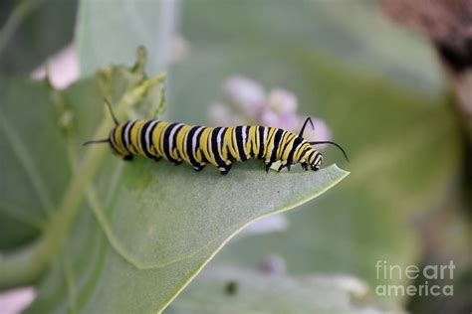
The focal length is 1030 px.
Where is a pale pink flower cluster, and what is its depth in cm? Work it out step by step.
Position in the image: (263, 108)
Opposite edges: (223, 97), (328, 127)
Apparent size = √((328 − 223)² + (127 − 97)²) = 109 px
Actual size ≈ 2.8 cm
Distance = focal length × actual size / apparent size = 1030 × 2.8 / 109 = 26.5 cm
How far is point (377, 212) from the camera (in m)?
0.357
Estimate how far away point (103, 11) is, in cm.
23.9
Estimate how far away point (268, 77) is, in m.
0.372
